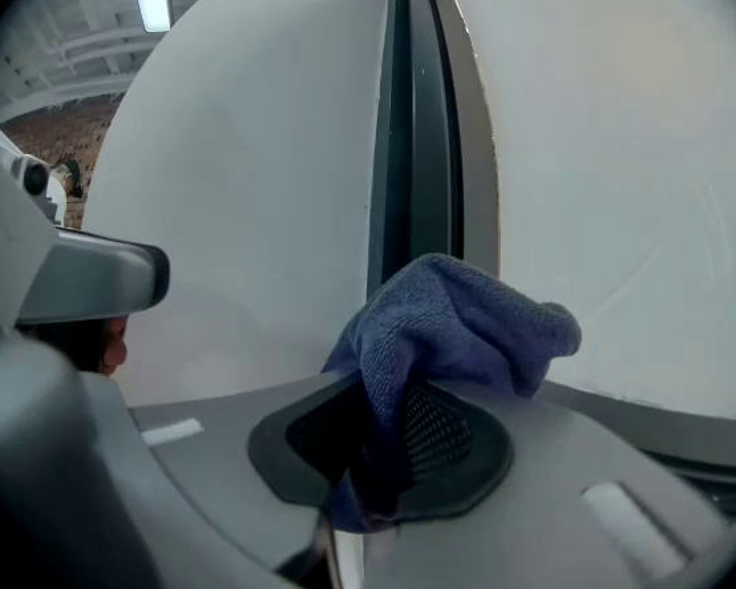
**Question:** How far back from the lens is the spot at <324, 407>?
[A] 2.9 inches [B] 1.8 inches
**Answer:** [A] 2.9 inches

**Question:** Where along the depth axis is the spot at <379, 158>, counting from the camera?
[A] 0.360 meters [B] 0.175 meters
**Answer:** [B] 0.175 meters

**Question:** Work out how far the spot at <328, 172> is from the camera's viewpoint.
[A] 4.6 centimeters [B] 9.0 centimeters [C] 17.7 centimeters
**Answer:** [C] 17.7 centimeters

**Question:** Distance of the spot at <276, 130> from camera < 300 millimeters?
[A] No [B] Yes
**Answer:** [B] Yes

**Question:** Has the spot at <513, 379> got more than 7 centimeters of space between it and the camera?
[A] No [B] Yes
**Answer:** [B] Yes

